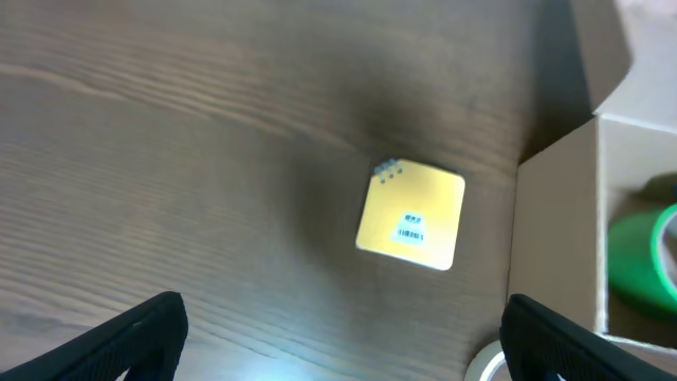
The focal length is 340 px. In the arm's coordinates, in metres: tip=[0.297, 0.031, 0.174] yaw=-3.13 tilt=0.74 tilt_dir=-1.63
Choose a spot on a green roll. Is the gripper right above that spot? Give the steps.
Green roll: pixel (645, 264)
Where the gripper would land: (324, 298)
Error right in the picture ~ 0.228 m
Error up in the picture ~ 0.024 m
Picture right, in the arm's axes = (cos(yaw), sin(yaw)) = (cos(-3.13), sin(-3.13)) = (-1.000, -0.012)
Picture up, in the arm's axes = (-sin(yaw), cos(yaw)) = (0.012, -1.000)
Move = error right * picture right + error up * picture up = 0.228 * (-1.000, -0.012) + 0.024 * (0.012, -1.000) = (-0.228, -0.027) m
New position = tip + move = (0.297, 0.031) + (-0.228, -0.027) = (0.069, 0.004) m
Distance to move = sqrt((-0.228)**2 + (-0.027)**2) = 0.230 m
Lined up (within 0.02 m)? 0.230 >= 0.02, so no
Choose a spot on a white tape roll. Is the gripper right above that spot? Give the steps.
White tape roll: pixel (486, 364)
Where the gripper would land: (324, 298)
Error right in the picture ~ 0.115 m
Error up in the picture ~ -0.045 m
Picture right, in the arm's axes = (cos(yaw), sin(yaw)) = (cos(-3.13), sin(-3.13)) = (-1.000, -0.012)
Picture up, in the arm's axes = (-sin(yaw), cos(yaw)) = (0.012, -1.000)
Move = error right * picture right + error up * picture up = 0.115 * (-1.000, -0.012) + (-0.045) * (0.012, -1.000) = (-0.116, 0.044) m
New position = tip + move = (0.297, 0.031) + (-0.116, 0.044) = (0.181, 0.075) m
Distance to move = sqrt((-0.116)**2 + 0.044**2) = 0.124 m
Lined up (within 0.02 m)? 0.124 >= 0.02, so no
